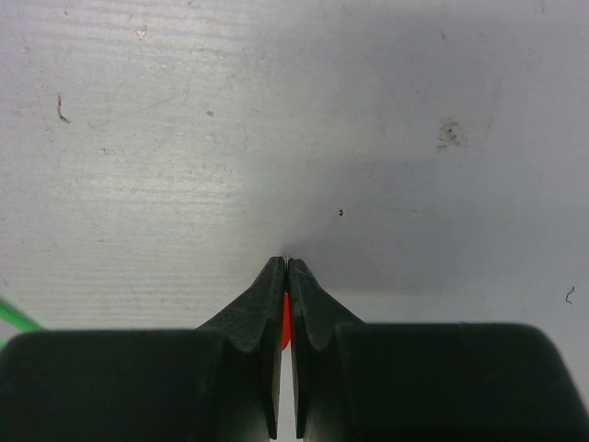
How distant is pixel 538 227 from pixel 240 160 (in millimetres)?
128

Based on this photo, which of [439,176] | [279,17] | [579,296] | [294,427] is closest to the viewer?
[279,17]

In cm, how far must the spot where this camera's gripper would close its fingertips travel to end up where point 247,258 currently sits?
1.9

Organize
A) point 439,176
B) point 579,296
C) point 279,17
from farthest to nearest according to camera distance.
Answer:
point 579,296 → point 439,176 → point 279,17

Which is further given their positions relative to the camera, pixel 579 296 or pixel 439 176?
pixel 579 296

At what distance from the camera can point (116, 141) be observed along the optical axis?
136 mm

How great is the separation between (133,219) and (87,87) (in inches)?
2.06

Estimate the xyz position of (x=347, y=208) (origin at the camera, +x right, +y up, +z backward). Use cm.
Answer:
(2.2, 0.5, -14.8)

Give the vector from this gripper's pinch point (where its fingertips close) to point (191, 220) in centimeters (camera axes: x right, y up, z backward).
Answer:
(-3.9, 1.8, 0.0)

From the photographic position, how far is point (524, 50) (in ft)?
0.41

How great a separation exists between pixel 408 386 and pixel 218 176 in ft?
0.40

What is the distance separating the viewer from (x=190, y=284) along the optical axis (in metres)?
0.16

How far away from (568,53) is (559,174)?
0.04 metres

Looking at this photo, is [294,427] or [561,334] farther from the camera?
[294,427]

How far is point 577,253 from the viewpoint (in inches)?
6.19

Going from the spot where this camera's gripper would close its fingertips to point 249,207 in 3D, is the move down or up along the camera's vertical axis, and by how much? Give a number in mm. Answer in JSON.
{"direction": "up", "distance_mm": 24}

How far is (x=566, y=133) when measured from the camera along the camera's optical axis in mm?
136

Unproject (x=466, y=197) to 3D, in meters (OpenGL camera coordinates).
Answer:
(0.070, 0.009, -0.146)

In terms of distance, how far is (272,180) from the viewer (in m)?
0.14

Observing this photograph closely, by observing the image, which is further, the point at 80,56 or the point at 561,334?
the point at 561,334

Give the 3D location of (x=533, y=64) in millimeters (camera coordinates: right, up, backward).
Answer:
(85, 55, -126)

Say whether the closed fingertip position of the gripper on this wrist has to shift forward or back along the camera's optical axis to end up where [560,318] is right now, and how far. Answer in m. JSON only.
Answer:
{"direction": "forward", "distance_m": 0.022}

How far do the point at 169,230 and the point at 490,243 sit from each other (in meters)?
0.14

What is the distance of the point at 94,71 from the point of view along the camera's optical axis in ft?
0.41

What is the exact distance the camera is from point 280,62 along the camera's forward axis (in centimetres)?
12.6

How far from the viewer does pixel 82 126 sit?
13.4 centimetres

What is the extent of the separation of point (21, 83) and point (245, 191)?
0.288ft
